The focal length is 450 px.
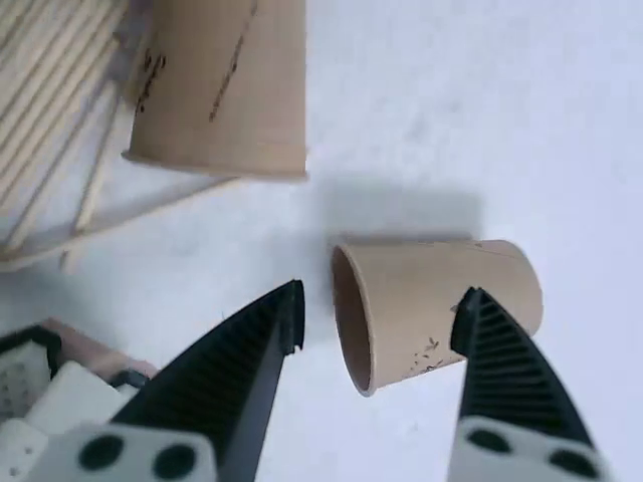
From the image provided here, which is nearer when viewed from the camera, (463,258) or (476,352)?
(476,352)

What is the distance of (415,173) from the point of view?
0.231m

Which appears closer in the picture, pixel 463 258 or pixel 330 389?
pixel 463 258

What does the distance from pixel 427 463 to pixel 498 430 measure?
25.6cm

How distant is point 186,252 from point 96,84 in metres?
0.087

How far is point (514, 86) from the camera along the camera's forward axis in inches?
8.70

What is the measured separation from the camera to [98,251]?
230mm

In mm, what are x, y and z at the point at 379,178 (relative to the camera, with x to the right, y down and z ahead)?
(24, -32, 230)

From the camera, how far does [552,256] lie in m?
0.253

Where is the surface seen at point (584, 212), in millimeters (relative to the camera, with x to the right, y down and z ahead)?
(137, -16, 246)

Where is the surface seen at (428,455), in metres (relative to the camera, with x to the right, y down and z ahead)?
(0.064, 0.142, 0.301)

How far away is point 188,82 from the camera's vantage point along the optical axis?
150mm

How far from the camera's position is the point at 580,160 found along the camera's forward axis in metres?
0.236

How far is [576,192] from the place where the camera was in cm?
24.2

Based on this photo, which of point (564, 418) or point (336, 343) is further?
point (336, 343)

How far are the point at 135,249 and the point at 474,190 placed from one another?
6.98 inches

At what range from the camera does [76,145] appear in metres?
0.212

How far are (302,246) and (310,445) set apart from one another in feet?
0.449

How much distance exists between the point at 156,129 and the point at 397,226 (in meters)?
0.131

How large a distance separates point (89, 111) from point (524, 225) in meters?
0.224

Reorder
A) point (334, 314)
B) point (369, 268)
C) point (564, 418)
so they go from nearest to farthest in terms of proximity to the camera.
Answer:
point (564, 418)
point (369, 268)
point (334, 314)

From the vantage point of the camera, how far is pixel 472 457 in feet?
0.237

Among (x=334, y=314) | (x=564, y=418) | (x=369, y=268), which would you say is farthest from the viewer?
(x=334, y=314)
